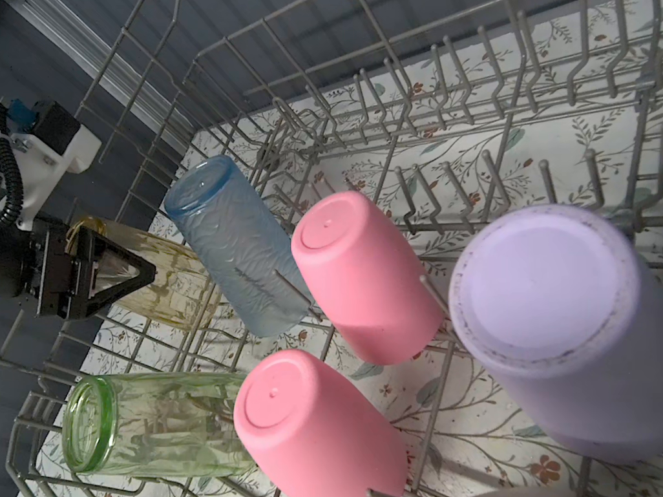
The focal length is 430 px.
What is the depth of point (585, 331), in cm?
13.4
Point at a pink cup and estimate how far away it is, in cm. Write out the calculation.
Pixel: (319, 440)
Endpoints: (277, 486), (365, 398)
Size in the image = √((365 - 277)² + (486 - 398)²) = 124 px
True size ≈ 6.8 cm
Distance = focal length · true size / size in the image = 430 · 6.8 / 124 = 23.6 cm
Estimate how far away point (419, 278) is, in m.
0.292
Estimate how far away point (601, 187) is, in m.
0.324
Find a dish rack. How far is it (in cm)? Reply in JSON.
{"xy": [634, 71], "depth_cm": 34.0}
